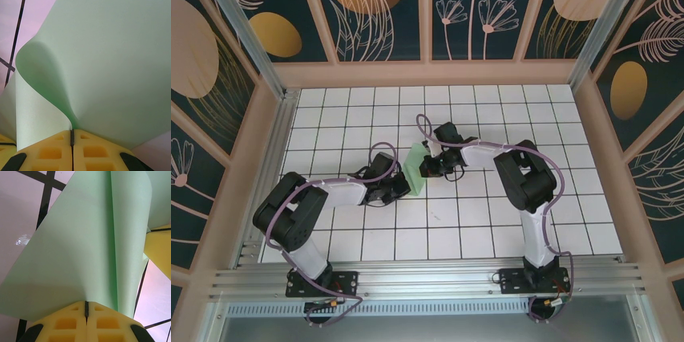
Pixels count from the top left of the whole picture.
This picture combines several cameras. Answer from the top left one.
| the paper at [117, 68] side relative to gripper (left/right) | right |
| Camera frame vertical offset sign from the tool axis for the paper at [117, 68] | up |
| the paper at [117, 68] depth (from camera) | 75 millimeters |
